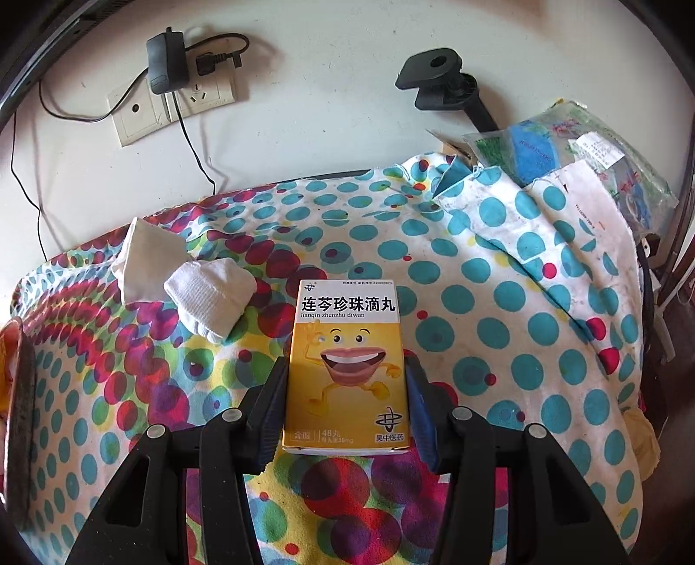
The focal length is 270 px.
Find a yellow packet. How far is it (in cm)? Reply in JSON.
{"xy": [346, 381], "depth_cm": 10.4}
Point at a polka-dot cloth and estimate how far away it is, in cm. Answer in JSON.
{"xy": [517, 316], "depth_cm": 15.7}
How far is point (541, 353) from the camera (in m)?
0.137
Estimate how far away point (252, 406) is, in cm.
8.2
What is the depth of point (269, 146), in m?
0.283
